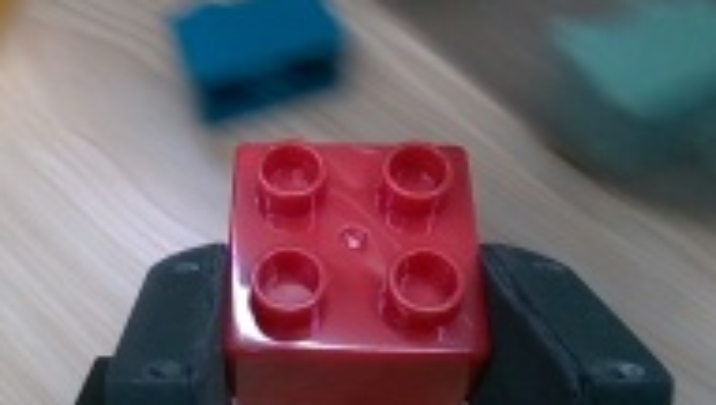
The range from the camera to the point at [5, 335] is 0.137 meters.
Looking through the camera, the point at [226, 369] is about 0.086 meters away.
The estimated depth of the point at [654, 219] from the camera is 0.157 meters.
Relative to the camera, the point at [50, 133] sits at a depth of 0.162 meters.
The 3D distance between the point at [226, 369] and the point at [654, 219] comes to 0.100 meters.
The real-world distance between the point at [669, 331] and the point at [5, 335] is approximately 0.116 meters.
